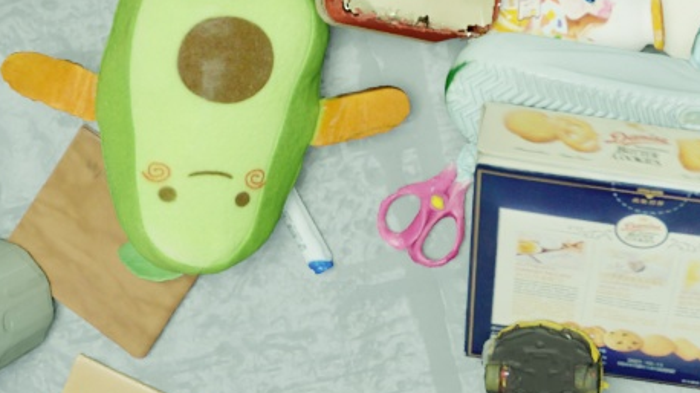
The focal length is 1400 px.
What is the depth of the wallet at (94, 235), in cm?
86.5
